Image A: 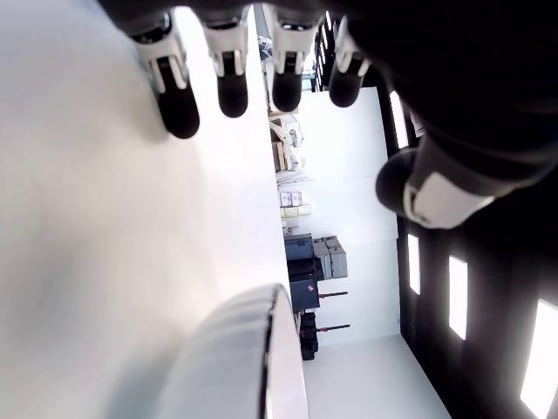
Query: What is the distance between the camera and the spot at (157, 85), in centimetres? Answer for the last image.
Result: ~12.2 cm
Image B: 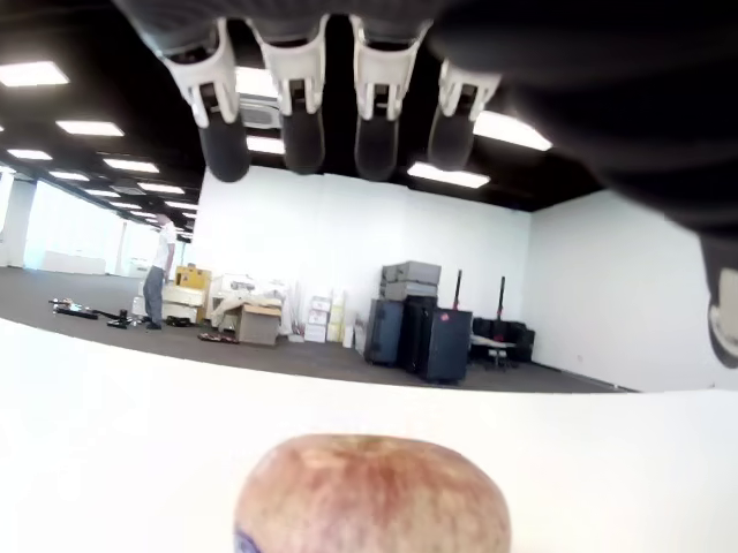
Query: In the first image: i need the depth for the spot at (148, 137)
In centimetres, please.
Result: ~12.2 cm
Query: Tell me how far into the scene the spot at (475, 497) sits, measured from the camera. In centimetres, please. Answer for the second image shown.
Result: ~10.9 cm
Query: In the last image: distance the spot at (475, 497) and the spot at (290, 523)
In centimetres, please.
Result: ~4.6 cm
